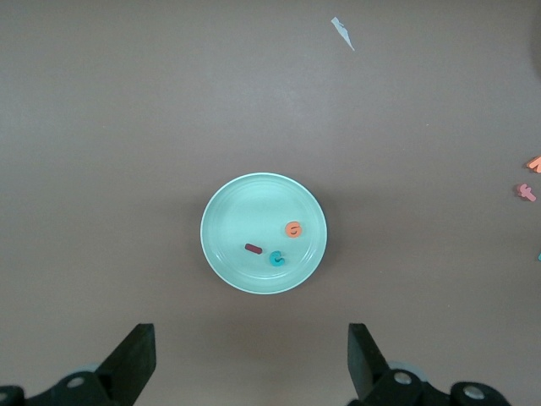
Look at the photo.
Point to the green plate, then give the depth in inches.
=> (244, 211), 20.7 in
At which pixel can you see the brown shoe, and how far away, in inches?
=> I can't tell, because I don't see any brown shoe.
